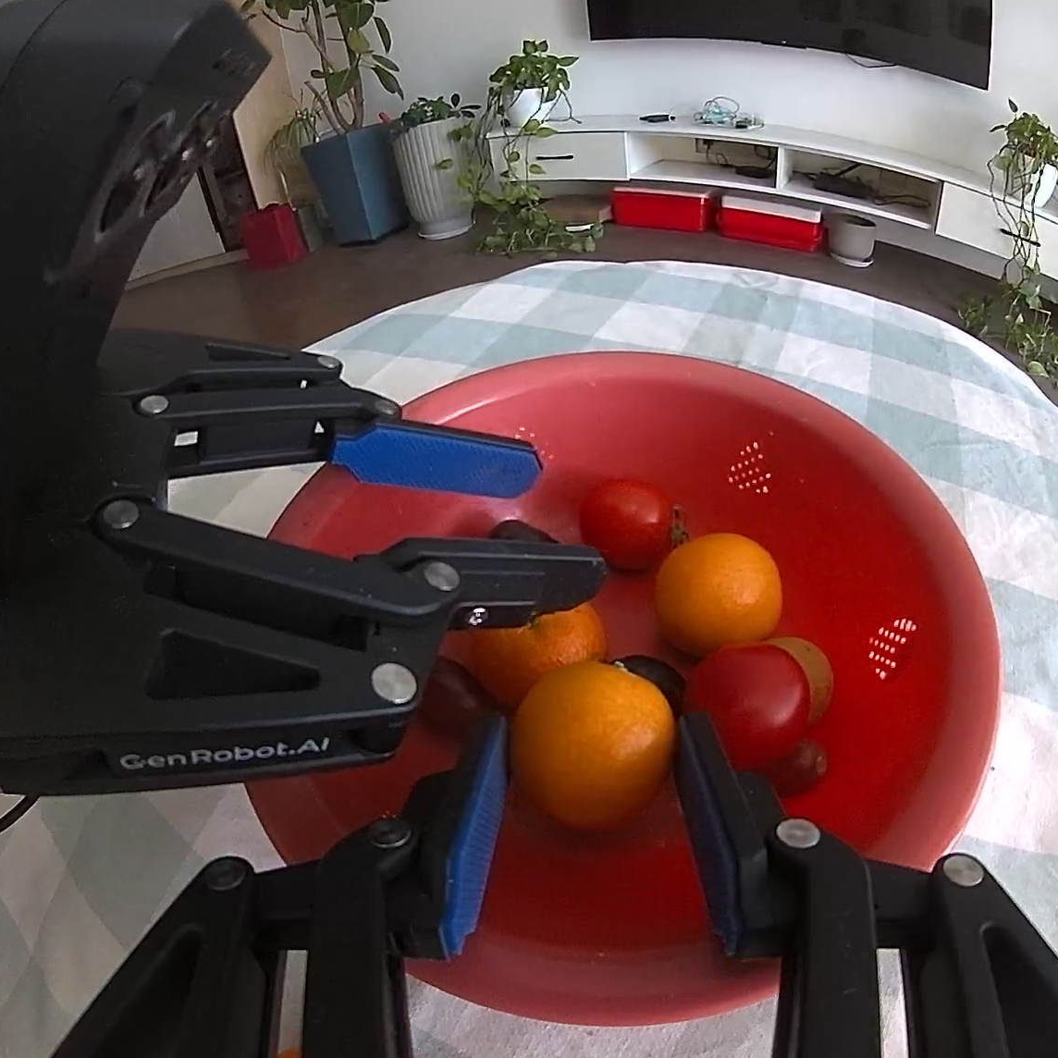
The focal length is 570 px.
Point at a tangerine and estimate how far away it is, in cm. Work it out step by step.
Location: (512, 658)
Opposite edges: (474, 674), (606, 640)
Apparent span = √((606 - 474)² + (674 - 640)²) = 136 px
Real span ≈ 3.9 cm
Distance = focal length · real span / apparent span = 570 · 3.9 / 136 = 16.3 cm
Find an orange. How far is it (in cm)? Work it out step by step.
Location: (595, 728)
Opposite edges: (554, 818), (627, 671)
Apparent span = √((627 - 554)² + (818 - 671)²) = 164 px
Real span ≈ 3.4 cm
Distance = focal length · real span / apparent span = 570 · 3.4 / 164 = 11.8 cm
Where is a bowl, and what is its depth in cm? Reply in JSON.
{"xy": [595, 928], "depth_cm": 9.6}
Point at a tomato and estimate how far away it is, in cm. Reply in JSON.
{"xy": [754, 691], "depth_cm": 12.6}
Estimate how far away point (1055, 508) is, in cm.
20.7
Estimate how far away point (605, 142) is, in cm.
142.3
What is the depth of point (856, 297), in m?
0.34
